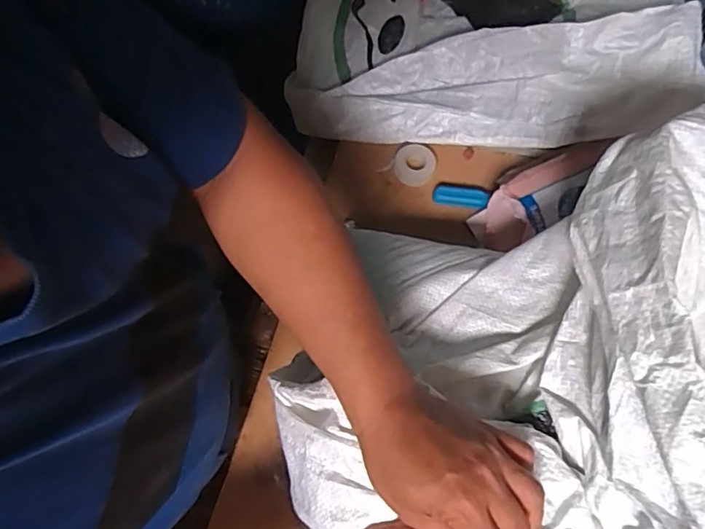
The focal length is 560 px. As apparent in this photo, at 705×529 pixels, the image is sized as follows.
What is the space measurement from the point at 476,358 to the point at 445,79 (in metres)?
0.379

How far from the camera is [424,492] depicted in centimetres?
35.1

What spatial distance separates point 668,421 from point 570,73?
0.453 meters

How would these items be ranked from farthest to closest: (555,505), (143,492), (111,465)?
(555,505) > (143,492) > (111,465)

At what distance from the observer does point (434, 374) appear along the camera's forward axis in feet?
1.529

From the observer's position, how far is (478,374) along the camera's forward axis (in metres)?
0.461

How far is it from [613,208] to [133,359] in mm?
316

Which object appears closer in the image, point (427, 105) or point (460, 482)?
point (460, 482)

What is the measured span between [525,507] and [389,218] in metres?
0.406

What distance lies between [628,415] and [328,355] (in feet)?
0.650

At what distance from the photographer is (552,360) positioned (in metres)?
0.447

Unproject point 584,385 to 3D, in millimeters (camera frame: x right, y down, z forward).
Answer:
(180, 94, 431)

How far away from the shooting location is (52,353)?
0.257 metres

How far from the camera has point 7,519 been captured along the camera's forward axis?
0.239m

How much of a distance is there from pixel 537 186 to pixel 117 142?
0.486 metres

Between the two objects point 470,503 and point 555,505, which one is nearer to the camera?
point 470,503

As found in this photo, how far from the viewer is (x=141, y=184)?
11.98 inches

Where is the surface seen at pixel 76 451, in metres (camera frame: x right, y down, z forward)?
(-0.137, 0.092, 0.276)

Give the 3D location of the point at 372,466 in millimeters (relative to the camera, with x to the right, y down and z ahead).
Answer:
(14, 137, 377)

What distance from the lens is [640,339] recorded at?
32.7 cm

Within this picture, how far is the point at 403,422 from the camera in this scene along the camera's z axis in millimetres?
373

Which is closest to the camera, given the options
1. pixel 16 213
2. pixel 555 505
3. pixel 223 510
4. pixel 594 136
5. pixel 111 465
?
pixel 16 213

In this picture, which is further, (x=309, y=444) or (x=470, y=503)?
(x=309, y=444)
